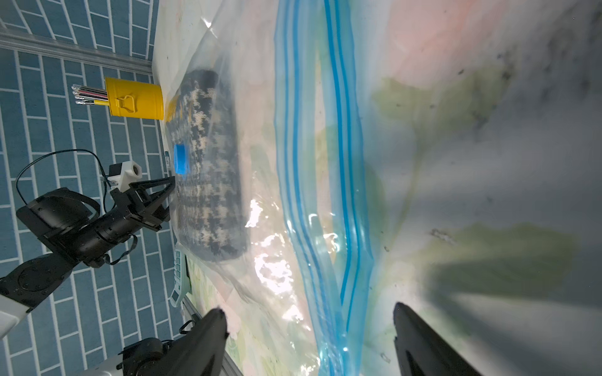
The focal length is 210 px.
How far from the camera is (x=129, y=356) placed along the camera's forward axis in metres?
0.400

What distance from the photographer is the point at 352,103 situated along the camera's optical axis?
12.0cm

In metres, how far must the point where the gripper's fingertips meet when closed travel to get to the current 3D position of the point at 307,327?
0.097

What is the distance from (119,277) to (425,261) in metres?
0.849

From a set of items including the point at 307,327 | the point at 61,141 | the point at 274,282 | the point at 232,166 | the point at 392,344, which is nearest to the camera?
the point at 392,344

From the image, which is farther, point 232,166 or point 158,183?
point 158,183

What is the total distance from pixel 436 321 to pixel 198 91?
0.259 metres

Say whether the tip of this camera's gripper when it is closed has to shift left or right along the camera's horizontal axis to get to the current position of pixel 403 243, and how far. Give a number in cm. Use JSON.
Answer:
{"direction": "right", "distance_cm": 5.2}

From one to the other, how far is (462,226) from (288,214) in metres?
0.117

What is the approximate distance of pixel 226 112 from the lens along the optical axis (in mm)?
226

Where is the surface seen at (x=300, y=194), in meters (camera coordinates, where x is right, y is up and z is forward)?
(-0.001, -0.001, 0.163)

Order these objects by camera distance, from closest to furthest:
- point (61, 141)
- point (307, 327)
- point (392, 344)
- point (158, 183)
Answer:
1. point (392, 344)
2. point (307, 327)
3. point (158, 183)
4. point (61, 141)

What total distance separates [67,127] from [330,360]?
0.880 m

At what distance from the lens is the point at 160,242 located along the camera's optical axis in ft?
2.354

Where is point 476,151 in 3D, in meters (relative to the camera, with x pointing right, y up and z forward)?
(0.068, 0.015, 0.082)

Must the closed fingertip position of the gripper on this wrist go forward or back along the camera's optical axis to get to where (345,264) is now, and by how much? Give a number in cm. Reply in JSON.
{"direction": "forward", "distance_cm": 4.3}

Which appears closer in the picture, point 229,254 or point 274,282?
point 274,282

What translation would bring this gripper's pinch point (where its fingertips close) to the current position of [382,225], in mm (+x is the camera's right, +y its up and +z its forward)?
(44, 34, 21)

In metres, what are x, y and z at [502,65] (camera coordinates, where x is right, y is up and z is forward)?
(0.071, 0.042, 0.074)

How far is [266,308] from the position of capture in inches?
9.07

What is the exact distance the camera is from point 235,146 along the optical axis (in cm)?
23.4

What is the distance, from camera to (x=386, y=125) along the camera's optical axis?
0.108 metres

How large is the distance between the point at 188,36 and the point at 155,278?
2.246 feet

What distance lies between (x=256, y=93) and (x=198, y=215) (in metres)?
0.146

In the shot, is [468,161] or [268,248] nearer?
[468,161]

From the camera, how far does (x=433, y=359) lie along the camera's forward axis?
0.214 feet

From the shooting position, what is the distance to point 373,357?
130 millimetres
